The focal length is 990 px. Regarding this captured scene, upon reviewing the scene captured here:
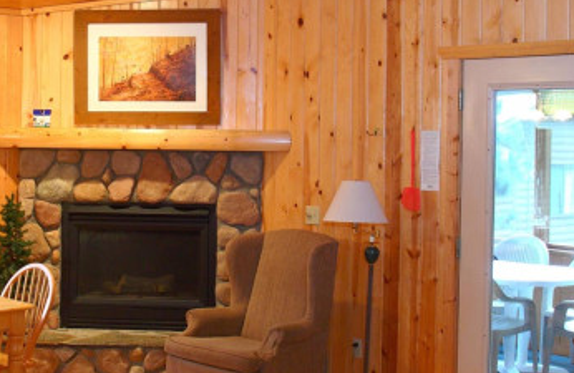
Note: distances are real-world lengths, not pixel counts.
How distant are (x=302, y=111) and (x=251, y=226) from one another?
0.82 metres

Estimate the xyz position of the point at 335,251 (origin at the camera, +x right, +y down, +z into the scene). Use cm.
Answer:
(27, 36, 552)

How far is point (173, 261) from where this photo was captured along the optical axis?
6.50 metres

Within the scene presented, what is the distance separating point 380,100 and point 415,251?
0.88m

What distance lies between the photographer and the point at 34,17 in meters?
6.60

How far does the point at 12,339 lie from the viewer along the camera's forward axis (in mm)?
4916

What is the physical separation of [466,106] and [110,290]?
2.70 m

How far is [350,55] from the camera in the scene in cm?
583

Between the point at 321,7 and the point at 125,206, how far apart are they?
183 centimetres

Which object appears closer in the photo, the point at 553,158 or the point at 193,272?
the point at 553,158

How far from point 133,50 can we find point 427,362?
2.69 metres

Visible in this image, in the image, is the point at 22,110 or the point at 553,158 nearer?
the point at 553,158

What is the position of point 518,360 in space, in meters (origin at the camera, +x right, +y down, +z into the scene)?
(1.15, 0.87, 5.11)

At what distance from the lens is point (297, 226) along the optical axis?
20.2 ft

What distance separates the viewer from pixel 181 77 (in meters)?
6.35

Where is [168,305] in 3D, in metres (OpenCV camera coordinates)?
(-0.78, 0.78, 6.46)

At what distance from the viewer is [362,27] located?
5764mm

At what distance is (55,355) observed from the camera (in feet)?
19.9

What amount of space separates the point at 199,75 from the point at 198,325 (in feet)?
5.42

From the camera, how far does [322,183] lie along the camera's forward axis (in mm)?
6001
